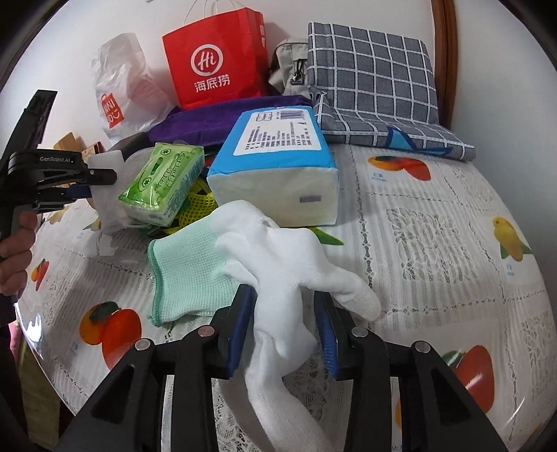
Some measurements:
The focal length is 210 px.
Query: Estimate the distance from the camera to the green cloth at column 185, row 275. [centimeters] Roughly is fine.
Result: It's 13 cm away.
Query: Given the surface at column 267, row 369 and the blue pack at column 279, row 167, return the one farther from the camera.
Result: It would be the blue pack at column 279, row 167.
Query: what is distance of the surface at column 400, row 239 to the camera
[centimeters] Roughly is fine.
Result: That's 15 cm.
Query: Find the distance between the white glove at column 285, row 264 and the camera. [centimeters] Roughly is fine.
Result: About 11 cm.
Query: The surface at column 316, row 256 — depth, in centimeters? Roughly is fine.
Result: Somewhere near 11 cm.
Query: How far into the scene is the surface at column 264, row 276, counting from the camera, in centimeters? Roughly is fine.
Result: 11 cm.
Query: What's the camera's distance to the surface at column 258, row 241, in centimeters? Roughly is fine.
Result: Around 11 cm.
